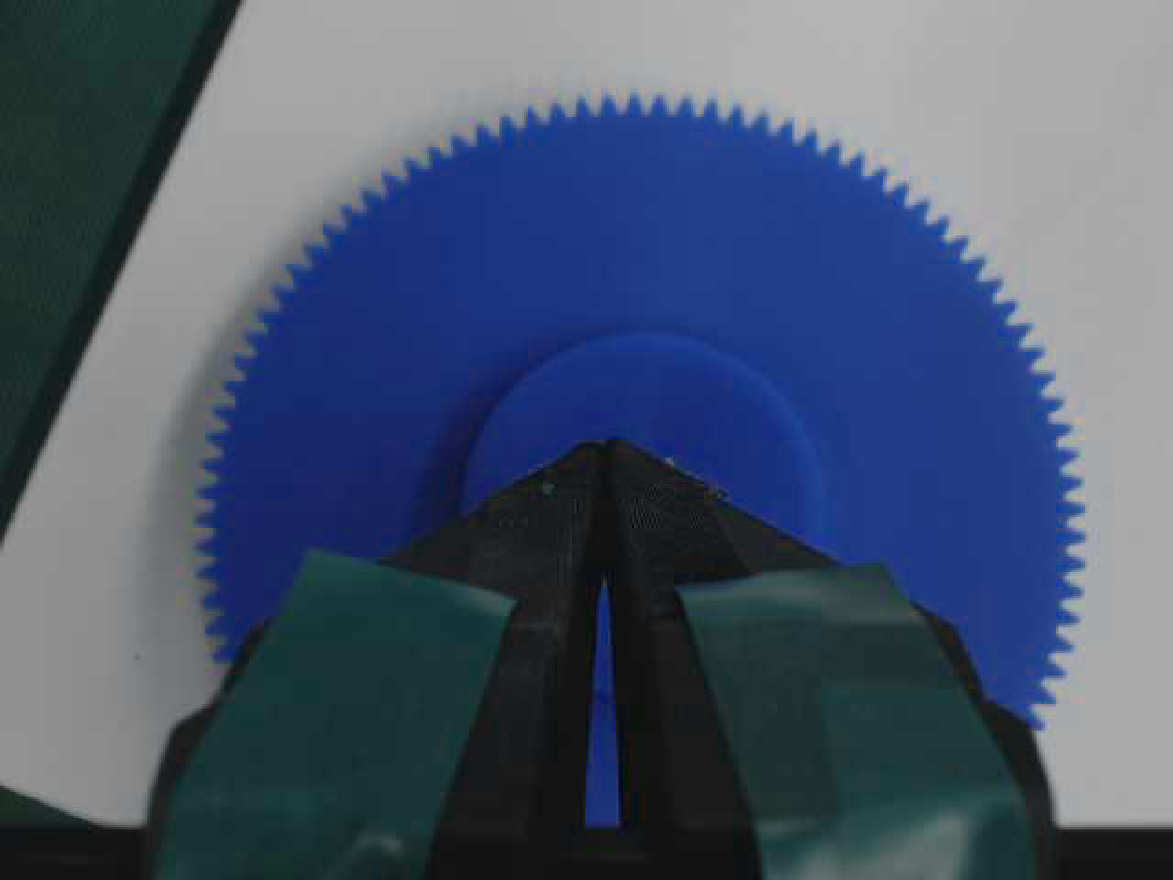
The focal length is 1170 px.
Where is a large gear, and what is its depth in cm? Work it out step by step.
Location: (690, 285)
Edge pixels: (240, 362), (1068, 429)
Size in the image = √((1068 - 240)² + (429 - 362)²) = 831 px
Real size ≈ 12.9 cm
Depth = focal length · real size / size in the image = 1170 · 12.9 / 831 = 18.2 cm
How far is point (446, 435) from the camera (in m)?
0.183
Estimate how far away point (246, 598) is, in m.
0.178
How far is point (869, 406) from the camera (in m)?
0.183
